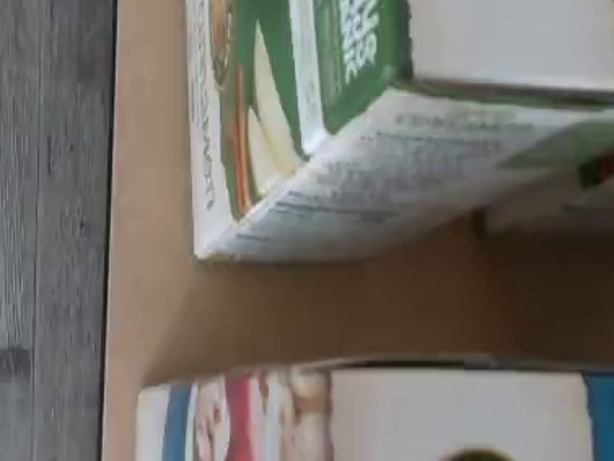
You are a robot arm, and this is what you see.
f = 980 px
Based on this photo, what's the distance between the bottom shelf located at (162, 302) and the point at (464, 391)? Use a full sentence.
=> The distance from the bottom shelf located at (162, 302) to the point at (464, 391) is 0.209 m.
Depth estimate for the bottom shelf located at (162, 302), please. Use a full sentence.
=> The camera's distance to the bottom shelf located at (162, 302) comes out to 0.345 m.
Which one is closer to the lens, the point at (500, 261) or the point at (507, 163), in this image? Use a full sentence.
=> Looking at the point at (500, 261) and the point at (507, 163), what sits nearer the lens is the point at (507, 163).
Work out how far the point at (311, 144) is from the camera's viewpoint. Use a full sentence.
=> The point at (311, 144) lies at roughly 0.199 m from the camera.
